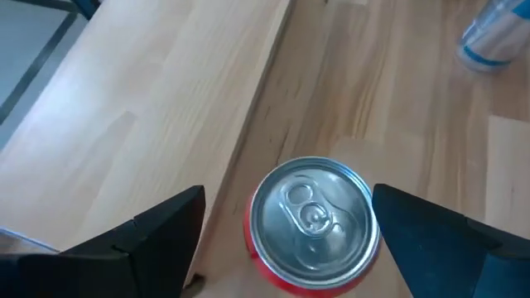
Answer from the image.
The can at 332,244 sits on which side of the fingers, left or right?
right
